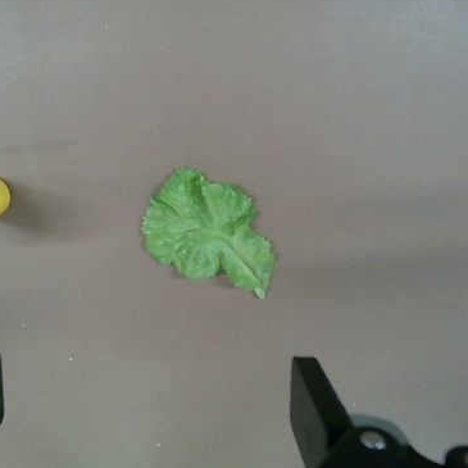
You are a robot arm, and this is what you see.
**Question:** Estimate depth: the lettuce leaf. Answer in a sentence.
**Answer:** The distance from the camera to the lettuce leaf is 53.8 centimeters.

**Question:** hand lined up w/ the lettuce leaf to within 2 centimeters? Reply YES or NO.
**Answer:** NO

